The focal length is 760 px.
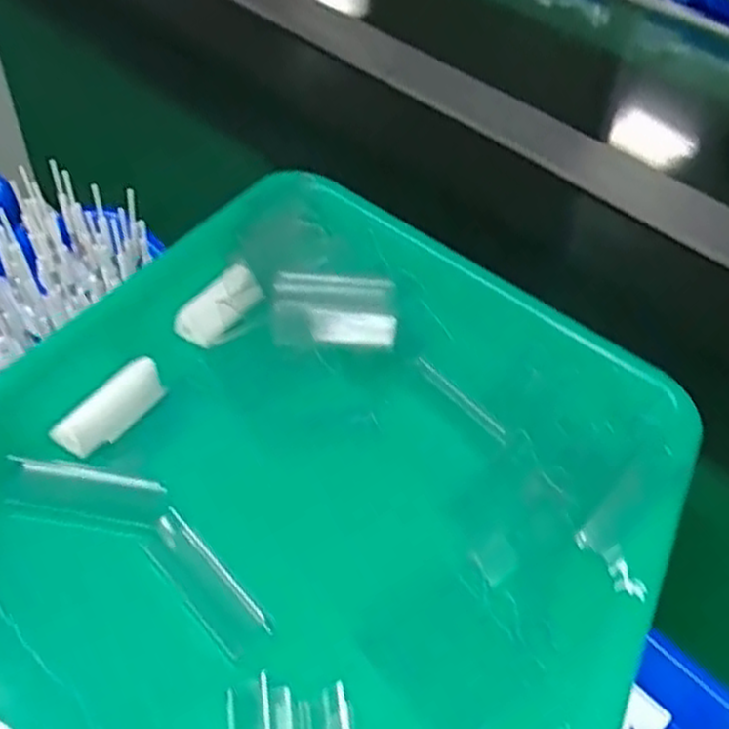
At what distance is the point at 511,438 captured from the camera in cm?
33.3

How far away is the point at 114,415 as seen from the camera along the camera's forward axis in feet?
0.964

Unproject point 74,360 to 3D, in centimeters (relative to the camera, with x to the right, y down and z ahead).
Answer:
(-11.3, -0.1, 30.5)

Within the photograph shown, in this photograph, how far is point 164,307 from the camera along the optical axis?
13.40 inches

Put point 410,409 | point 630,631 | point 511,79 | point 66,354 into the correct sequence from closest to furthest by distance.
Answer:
point 630,631 < point 66,354 < point 410,409 < point 511,79

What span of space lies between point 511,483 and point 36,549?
188 mm

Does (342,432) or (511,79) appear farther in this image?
(511,79)

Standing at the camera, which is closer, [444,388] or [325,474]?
[325,474]

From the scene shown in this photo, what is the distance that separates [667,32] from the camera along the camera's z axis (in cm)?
119.7

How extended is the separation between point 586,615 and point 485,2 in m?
1.539

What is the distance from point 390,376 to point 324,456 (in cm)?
5.1

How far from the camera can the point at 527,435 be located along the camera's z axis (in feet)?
1.114

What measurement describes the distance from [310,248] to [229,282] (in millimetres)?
43

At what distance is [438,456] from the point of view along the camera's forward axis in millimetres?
326

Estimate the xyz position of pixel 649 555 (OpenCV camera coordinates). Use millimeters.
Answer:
(114, 76, 296)

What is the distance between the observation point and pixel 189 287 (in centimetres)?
34.6

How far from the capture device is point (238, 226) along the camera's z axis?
0.366m

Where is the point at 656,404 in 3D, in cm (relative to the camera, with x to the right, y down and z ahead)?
(14.3, 1.9, 36.5)

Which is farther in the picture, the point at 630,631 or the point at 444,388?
the point at 444,388

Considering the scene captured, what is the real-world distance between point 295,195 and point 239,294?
0.216 feet

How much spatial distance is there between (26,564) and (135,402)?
0.072 meters

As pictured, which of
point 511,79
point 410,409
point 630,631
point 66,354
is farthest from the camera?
point 511,79

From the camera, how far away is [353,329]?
0.349 m
